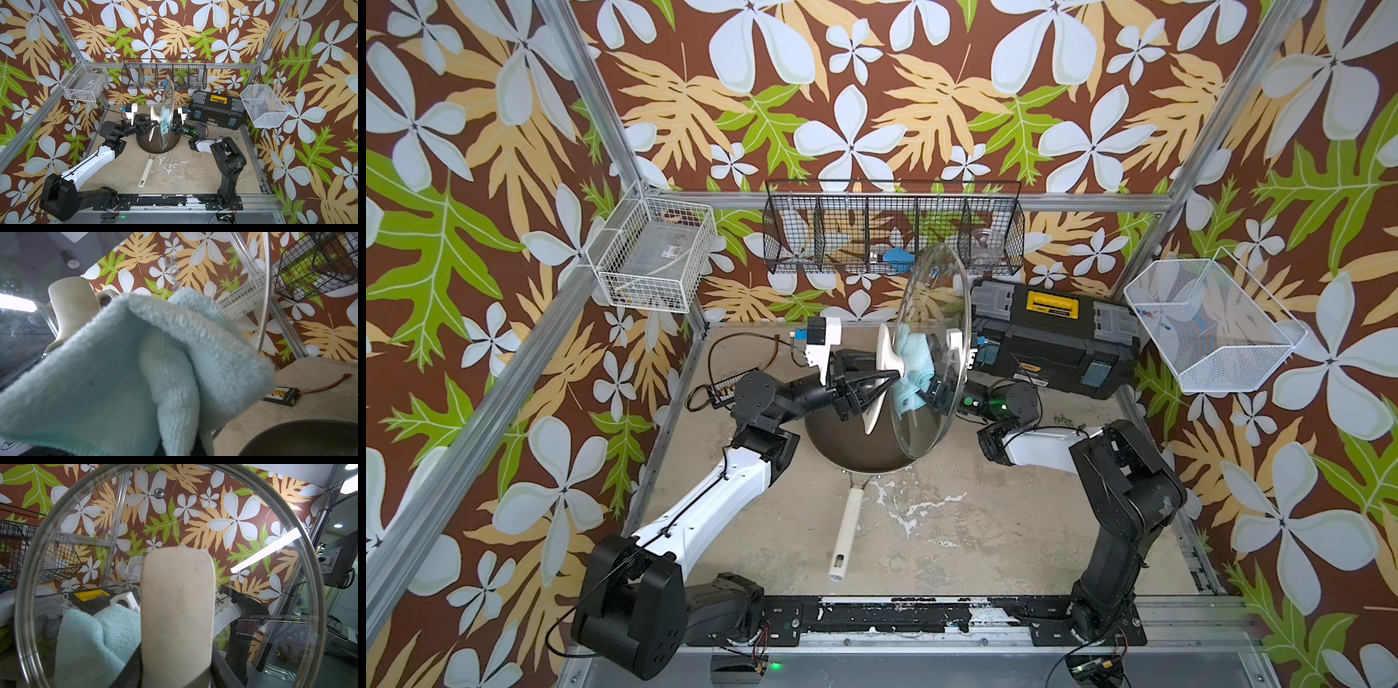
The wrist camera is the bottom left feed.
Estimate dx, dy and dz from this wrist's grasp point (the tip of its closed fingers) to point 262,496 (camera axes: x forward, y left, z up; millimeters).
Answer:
(31, -86, 124)

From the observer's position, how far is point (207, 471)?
25.54 inches

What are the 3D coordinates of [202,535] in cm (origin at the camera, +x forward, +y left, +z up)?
(69.5, -13.4, 19.8)

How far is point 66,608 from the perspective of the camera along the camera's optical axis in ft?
1.34

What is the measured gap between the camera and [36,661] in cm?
12.2

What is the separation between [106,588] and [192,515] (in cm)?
58.4

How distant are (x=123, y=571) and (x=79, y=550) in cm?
26.2

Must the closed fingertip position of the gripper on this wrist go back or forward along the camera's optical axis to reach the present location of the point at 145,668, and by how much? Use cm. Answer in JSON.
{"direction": "back", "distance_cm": 2.7}

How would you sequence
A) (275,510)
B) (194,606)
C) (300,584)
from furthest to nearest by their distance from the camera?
(300,584) → (275,510) → (194,606)

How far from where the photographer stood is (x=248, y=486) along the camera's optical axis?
12.8 centimetres

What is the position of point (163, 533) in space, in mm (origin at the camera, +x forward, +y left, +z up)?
(727, 85, 220)

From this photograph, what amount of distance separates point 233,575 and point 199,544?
0.25 meters

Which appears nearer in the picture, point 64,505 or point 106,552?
point 64,505

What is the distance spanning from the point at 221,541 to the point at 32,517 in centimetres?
74.7

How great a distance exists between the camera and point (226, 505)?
25.78 inches

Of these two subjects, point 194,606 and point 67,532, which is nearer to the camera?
point 194,606

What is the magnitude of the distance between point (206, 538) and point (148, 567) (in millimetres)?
679

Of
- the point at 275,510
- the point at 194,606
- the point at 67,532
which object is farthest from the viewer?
the point at 67,532

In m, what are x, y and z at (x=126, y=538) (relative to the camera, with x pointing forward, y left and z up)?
(0.767, 0.313, 0.201)

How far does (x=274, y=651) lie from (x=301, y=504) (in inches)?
29.94

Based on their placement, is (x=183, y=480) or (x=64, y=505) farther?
(x=183, y=480)

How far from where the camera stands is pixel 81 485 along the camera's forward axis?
136 mm

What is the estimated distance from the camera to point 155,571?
63 millimetres

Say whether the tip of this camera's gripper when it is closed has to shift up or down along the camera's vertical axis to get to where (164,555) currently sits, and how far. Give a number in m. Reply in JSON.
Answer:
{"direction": "up", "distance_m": 0.059}

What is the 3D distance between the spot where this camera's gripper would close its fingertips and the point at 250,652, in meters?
0.88

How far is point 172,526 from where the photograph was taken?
2.339 feet

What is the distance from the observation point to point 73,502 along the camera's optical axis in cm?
14.0
